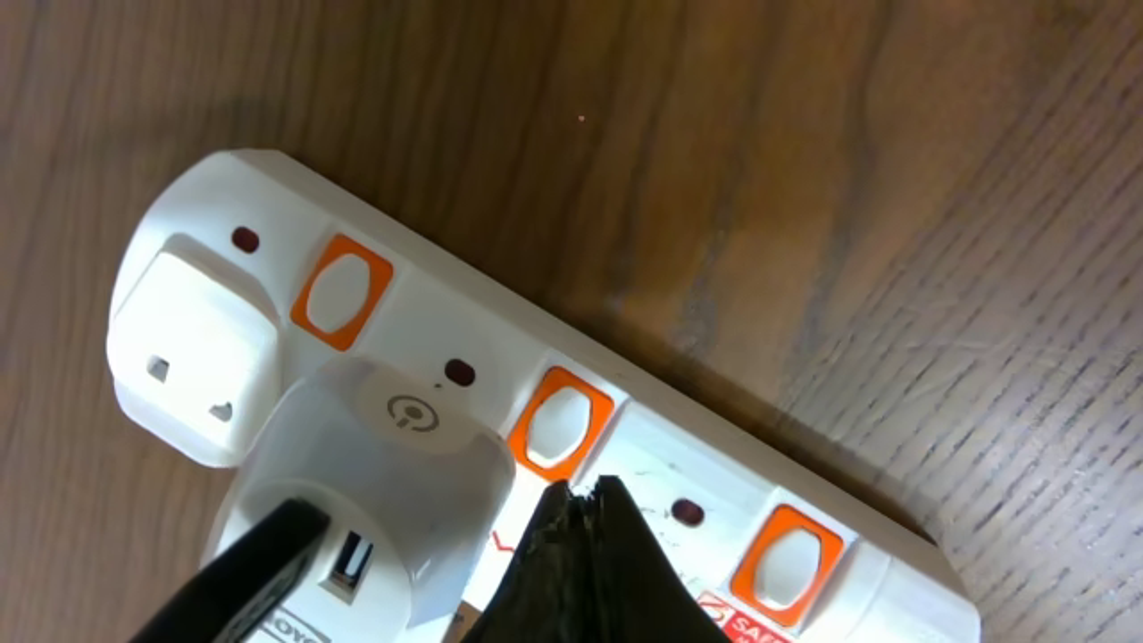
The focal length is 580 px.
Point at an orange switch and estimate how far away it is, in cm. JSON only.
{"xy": [350, 275], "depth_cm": 12.4}
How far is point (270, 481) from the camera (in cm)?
9.6
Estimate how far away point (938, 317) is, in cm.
12.1
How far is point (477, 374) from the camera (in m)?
0.12
